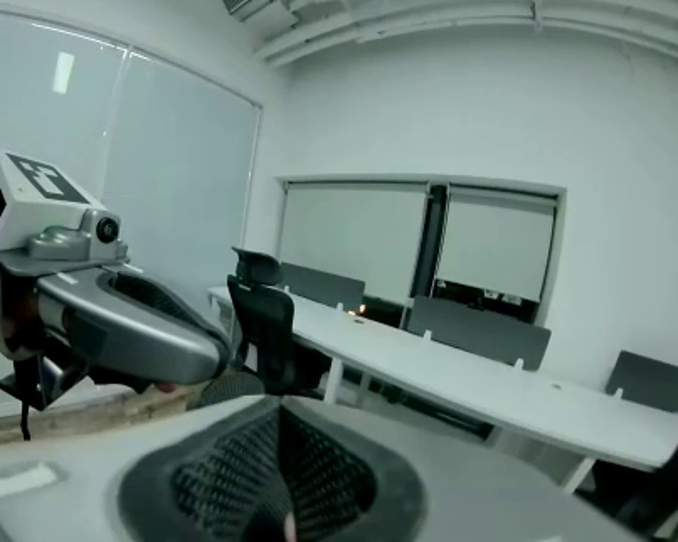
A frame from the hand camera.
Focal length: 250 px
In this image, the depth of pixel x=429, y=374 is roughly 1.13 meters.
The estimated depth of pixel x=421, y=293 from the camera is 1.86 meters.
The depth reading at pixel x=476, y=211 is 1.66 meters.
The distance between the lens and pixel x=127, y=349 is 0.09 meters.
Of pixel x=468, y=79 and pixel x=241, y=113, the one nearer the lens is pixel x=468, y=79.
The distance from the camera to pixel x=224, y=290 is 1.88 meters.
